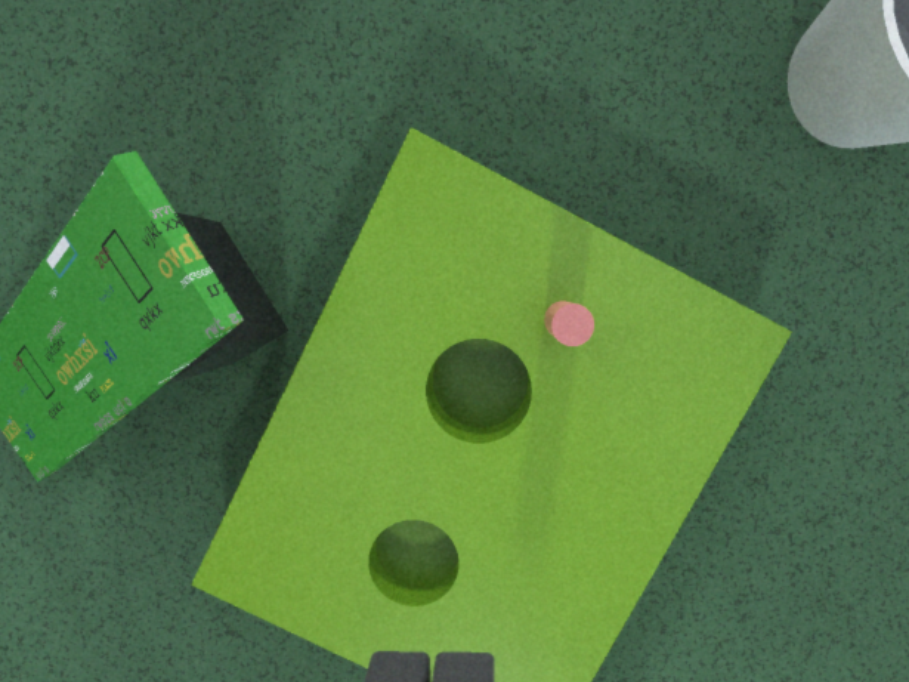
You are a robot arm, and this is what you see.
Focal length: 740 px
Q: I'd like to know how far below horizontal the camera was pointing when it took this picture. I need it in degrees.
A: 85
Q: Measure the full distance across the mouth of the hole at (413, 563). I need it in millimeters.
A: 37
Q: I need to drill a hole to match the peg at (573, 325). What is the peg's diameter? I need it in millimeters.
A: 15
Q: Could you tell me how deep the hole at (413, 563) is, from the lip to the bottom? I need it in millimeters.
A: 20
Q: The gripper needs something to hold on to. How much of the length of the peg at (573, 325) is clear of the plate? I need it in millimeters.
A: 39
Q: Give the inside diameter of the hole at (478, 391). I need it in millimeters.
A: 42
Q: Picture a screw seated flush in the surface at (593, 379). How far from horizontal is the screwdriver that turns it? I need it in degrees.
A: 90
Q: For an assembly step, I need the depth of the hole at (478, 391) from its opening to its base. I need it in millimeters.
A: 34
